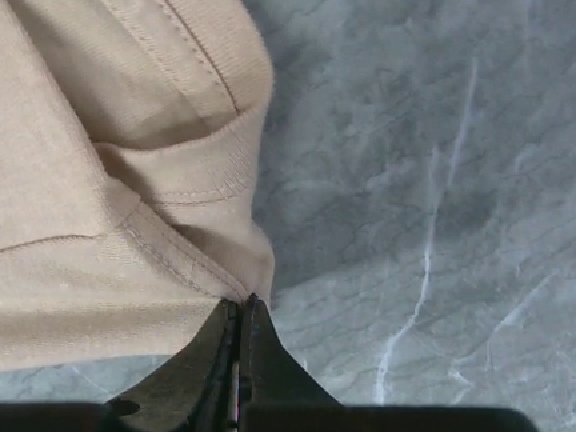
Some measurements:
Is the point at (312, 58) nearer the camera than the point at (483, 207) is?
yep

Which of the point at (210, 350) or the point at (166, 326) is the shorter distance from the camera?
the point at (210, 350)

depth of the point at (408, 92)
Report lengths in inches.
5.0 inches

camera to the point at (347, 83) distance pls
Report lengths in inches.
5.0 inches

Can you tell how far the point at (348, 148) is from the camera (inches)?
5.3 inches

In the actual world, the point at (210, 350) is how far from the point at (166, 326) (inches)?
2.4 inches

